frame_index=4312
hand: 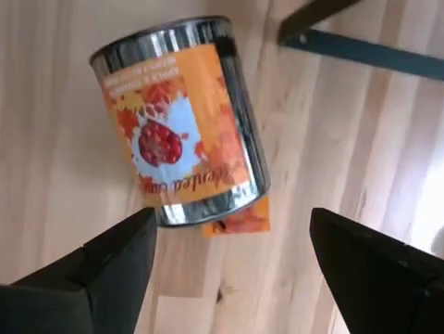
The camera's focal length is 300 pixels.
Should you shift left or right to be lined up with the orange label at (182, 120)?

left

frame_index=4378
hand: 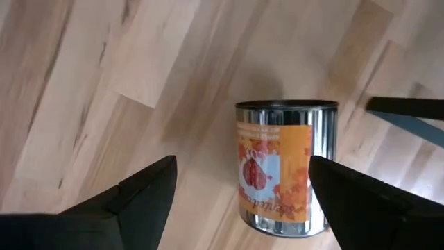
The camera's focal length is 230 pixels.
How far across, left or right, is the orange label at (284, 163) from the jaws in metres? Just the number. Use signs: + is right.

0.027

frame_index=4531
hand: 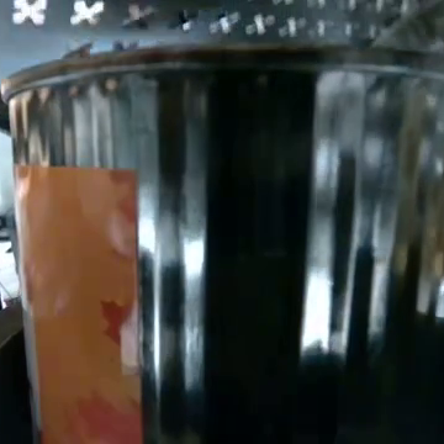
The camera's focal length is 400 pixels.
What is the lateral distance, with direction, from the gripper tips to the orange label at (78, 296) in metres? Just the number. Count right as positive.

-0.026

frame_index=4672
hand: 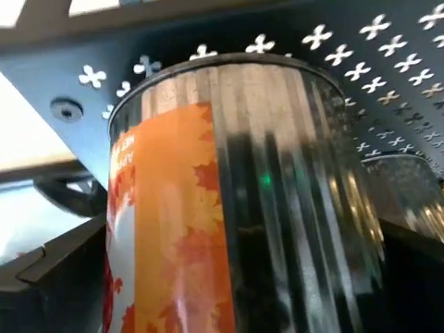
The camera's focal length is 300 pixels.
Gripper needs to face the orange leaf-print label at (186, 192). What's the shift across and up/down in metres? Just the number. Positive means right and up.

-0.015, 0.029

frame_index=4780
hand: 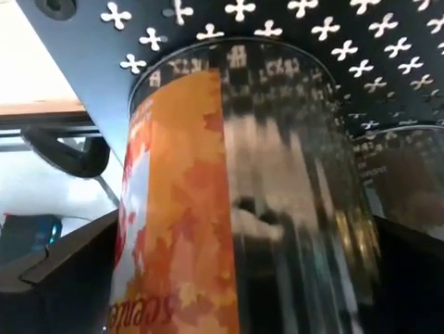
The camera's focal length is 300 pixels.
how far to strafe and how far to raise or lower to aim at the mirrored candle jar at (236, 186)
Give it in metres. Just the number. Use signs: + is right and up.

-0.006, 0.030

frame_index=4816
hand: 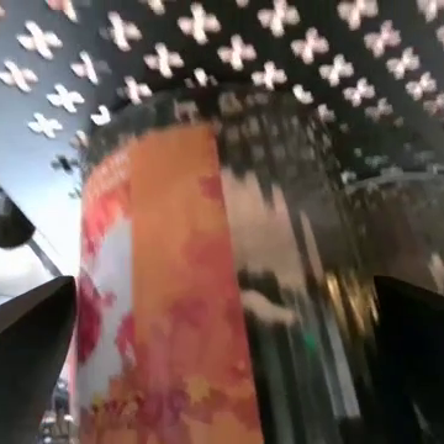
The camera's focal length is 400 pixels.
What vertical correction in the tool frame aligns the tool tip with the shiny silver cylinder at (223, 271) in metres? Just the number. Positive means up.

0.022

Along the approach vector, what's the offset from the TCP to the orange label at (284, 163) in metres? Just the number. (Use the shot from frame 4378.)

0.033

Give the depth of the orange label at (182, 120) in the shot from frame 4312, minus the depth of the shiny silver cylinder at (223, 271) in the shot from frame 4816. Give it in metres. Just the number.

0.060

